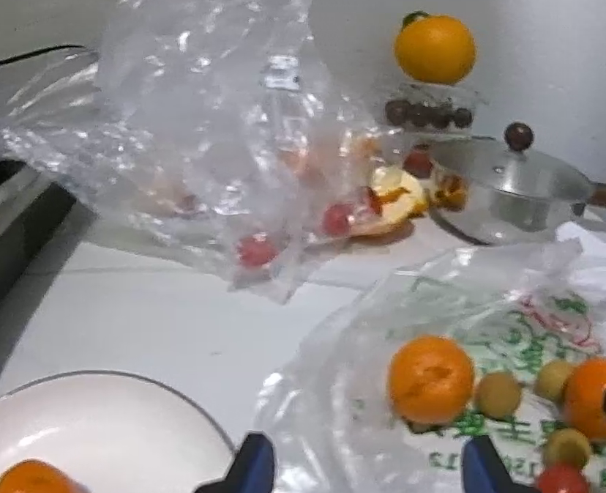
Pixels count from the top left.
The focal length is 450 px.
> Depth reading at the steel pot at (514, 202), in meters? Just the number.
0.352
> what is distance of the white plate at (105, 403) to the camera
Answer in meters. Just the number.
0.200
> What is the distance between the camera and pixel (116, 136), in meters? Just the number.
0.367
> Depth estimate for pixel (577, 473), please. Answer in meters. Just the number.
0.154
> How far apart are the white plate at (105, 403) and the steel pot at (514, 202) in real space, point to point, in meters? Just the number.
0.339
